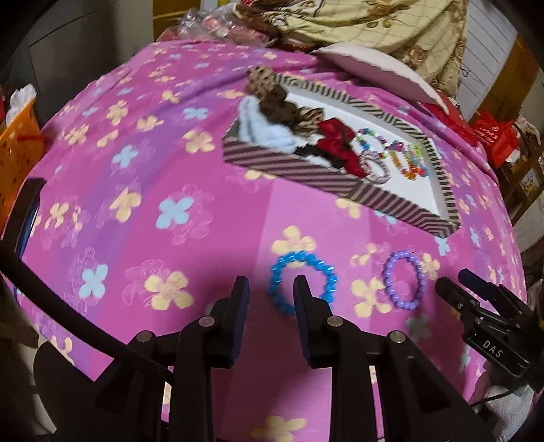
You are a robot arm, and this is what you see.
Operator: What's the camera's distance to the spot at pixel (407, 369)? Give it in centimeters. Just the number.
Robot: 4.8
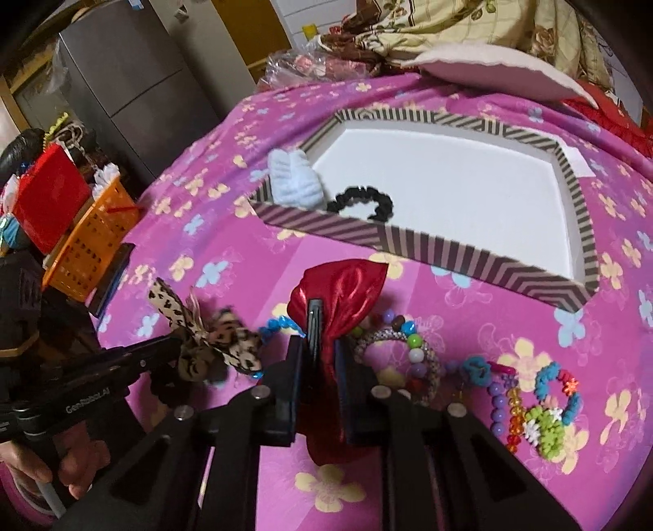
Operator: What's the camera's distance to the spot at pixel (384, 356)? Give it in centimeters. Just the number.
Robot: 16.0
